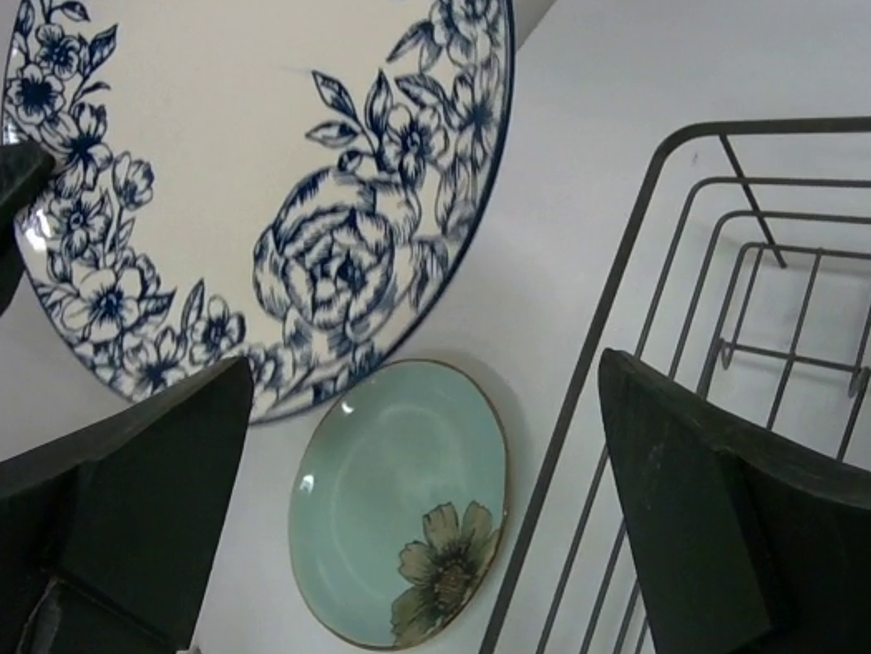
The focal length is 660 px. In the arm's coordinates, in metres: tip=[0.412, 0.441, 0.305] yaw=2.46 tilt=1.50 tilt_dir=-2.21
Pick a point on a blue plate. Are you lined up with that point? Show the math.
Blue plate: pixel (399, 502)
Spot straight below the gripper: (746, 569)
Gap right in the picture ≈ -0.223 m
Gap up in the picture ≈ 0.074 m
Picture right, in the arm's axes = (cos(yaw), sin(yaw)) = (cos(2.46), sin(2.46)) = (-0.777, 0.630)
Picture up, in the arm's axes = (-sin(yaw), cos(yaw)) = (-0.630, -0.777)
Move = gap right × picture right + gap up × picture up = -0.223 × (-0.777, 0.630) + 0.074 × (-0.630, -0.777) = (0.127, -0.198) m
Target = tip + move = (0.412, 0.441) + (0.127, -0.198) = (0.539, 0.243) m
Distance to move = √(0.127² + (-0.198)²) = 0.235 m
Lined up (within 0.02 m)? 0.235 ≥ 0.02, so no
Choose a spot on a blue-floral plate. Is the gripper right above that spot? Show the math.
Blue-floral plate: pixel (262, 68)
Spot straight below the gripper: (746, 569)
Gap right in the picture ≈ -0.048 m
Gap up in the picture ≈ 0.114 m
Picture right, in the arm's axes = (cos(yaw), sin(yaw)) = (cos(2.46), sin(2.46)) = (-0.777, 0.630)
Picture up, in the arm's axes = (-sin(yaw), cos(yaw)) = (-0.630, -0.777)
Move = gap right × picture right + gap up × picture up = -0.048 × (-0.777, 0.630) + 0.114 × (-0.630, -0.777) = (-0.035, -0.119) m
Target = tip + move = (0.412, 0.441) + (-0.035, -0.119) = (0.377, 0.322) m
Distance to move = √((-0.035)² + (-0.119)²) = 0.124 m
Lined up (within 0.02 m)? 0.124 ≥ 0.02, so no
